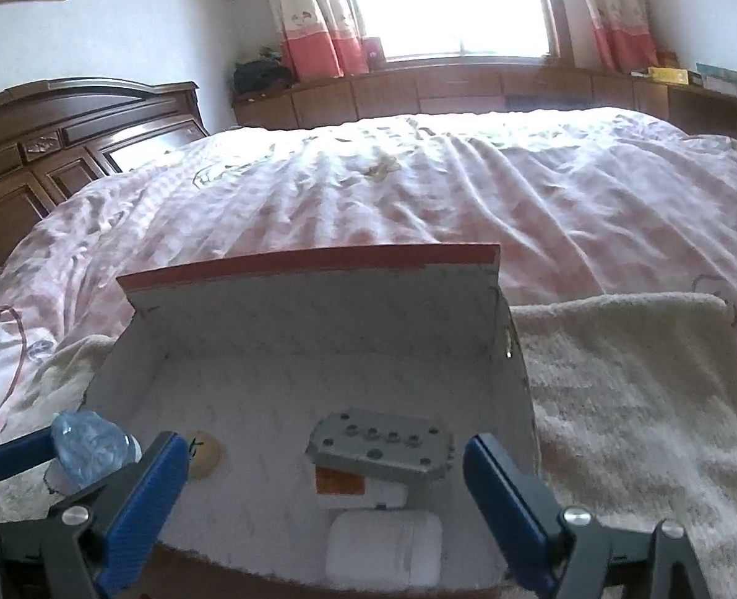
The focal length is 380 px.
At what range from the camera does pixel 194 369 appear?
0.284 metres

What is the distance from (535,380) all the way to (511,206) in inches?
8.82

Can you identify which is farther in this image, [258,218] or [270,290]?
[258,218]

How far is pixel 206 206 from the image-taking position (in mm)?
555

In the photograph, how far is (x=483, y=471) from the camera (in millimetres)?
92

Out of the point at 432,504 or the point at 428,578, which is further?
the point at 432,504

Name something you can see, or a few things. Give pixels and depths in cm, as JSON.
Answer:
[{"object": "cream towel", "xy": [637, 418], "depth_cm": 18.8}, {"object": "white case", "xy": [383, 551], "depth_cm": 14.5}, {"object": "dispenser", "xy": [90, 445], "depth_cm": 13.5}]

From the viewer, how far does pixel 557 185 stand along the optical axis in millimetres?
397

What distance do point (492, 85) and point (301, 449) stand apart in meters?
2.303

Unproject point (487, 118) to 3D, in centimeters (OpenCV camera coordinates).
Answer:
(40.1, -59.3, 110.0)

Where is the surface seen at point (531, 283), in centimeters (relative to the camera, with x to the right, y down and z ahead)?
(13.9, -1.6, 30.1)

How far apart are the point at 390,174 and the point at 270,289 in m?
0.293

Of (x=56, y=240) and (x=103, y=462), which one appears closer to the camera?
(x=103, y=462)

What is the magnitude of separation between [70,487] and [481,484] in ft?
0.805

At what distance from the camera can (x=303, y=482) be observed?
197 mm

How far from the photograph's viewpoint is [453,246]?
0.650 feet

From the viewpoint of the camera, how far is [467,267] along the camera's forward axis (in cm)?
20.4

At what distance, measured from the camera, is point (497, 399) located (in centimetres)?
21.5
